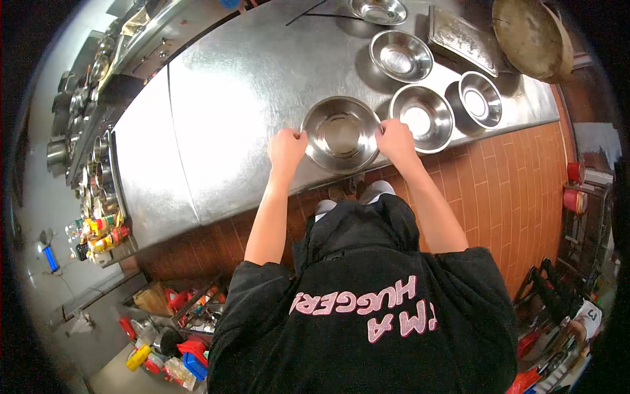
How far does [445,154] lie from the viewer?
1.238 m

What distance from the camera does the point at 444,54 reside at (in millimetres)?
411

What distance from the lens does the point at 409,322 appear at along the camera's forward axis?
0.202 m

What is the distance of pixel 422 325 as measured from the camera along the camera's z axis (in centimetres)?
18.8

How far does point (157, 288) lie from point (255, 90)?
239.9 cm

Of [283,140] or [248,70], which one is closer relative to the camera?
[283,140]

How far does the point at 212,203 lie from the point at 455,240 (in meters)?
0.706

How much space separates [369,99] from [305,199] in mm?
1001

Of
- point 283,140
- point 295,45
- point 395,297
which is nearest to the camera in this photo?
point 395,297

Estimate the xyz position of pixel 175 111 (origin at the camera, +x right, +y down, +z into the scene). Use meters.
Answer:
(-0.567, -0.383, 0.581)

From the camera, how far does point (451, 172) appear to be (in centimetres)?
125.3

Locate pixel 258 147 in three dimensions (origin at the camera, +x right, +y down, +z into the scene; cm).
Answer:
(-18.2, -18.3, 57.6)

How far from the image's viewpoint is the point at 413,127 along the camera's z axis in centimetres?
49.9

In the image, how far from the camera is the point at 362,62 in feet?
1.626

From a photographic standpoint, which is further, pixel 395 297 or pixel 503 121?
pixel 503 121

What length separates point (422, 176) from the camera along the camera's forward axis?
1.088ft

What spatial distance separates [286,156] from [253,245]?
19.3cm

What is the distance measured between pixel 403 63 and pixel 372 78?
0.429 feet

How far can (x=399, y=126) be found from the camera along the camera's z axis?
1.162 ft

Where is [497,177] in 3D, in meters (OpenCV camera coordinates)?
(1.497, -0.254, 1.174)

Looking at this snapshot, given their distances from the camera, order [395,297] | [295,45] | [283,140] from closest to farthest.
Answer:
[395,297]
[283,140]
[295,45]

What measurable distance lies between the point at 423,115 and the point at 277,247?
1.774ft
